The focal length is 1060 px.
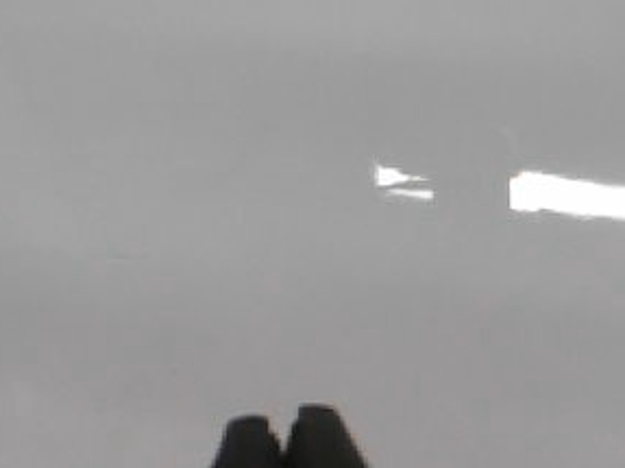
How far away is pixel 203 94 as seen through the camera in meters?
0.292

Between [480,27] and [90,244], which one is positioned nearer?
[480,27]

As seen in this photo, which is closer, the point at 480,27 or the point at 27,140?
the point at 480,27

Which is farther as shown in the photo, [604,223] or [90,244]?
[90,244]

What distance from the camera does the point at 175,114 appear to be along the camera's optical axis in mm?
294

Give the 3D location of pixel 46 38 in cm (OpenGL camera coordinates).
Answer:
(-7.5, 5.5, -29.7)

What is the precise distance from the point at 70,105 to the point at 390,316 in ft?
0.352

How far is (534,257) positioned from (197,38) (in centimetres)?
10.9

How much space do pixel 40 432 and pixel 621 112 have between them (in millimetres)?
185

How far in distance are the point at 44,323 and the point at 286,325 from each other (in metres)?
0.071

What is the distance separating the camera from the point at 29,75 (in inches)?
11.78

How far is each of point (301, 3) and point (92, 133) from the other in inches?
2.73

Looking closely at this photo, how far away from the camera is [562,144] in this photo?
0.914 feet

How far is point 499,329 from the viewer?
0.941ft

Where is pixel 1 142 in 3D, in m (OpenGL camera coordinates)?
(-0.089, 0.026, -0.303)

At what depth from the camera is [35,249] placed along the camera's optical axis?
0.305 meters

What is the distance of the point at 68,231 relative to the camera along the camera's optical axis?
303 millimetres

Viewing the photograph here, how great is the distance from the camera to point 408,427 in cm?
29.4

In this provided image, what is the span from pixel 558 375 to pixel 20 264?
0.503 feet

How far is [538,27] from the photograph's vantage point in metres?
0.276

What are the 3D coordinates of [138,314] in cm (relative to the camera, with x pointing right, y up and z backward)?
(-5.0, -2.3, -30.2)
